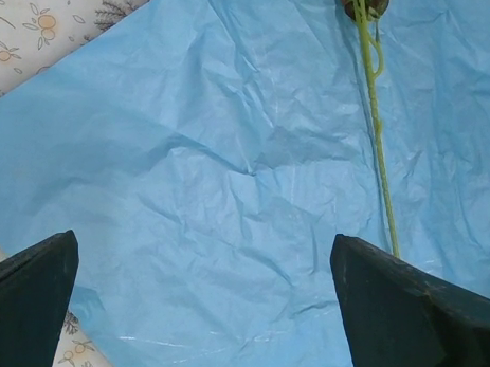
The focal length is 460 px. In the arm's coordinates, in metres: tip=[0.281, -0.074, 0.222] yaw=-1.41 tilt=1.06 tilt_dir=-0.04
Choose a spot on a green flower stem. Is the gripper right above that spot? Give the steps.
Green flower stem: pixel (365, 39)
Spot straight below the gripper: (120, 253)
Error right in the image ≈ 0.215 m
Error up in the image ≈ 0.195 m
Image right, in the arm's axes = (cos(yaw), sin(yaw)) = (cos(-1.41), sin(-1.41)) = (0.160, -0.987)
Image up, in the arm's axes = (-sin(yaw), cos(yaw)) = (0.987, 0.160)
Move = error right · image right + error up · image up = 0.215 · (0.160, -0.987) + 0.195 · (0.987, 0.160) = (0.227, -0.181) m
Goal = tip + move = (0.281, -0.074) + (0.227, -0.181) = (0.508, -0.255) m
Distance to move = √(0.227² + (-0.181)²) = 0.290 m
Lined up (within 0.02 m)? 0.290 ≥ 0.02, so no
